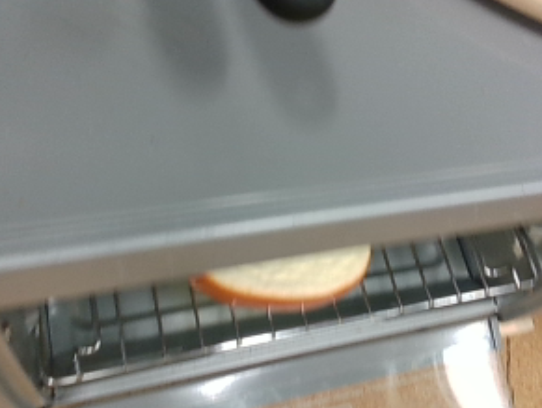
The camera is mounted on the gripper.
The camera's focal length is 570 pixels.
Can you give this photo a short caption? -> A slice of bread rests on the wire rack of an open toaster oven.
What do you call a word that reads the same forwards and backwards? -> A palindrome.
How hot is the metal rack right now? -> I can't tell its temperature from a photo.
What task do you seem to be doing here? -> Putting bread in or taking it out of a toaster oven.
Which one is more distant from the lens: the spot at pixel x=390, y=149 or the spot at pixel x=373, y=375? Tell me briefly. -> The spot at pixel x=373, y=375, I'd say.
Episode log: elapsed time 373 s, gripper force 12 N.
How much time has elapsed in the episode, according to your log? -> The log gives an elapsed time of 373 s.
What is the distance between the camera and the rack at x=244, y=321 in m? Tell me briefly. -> 0.331 m, roughly.
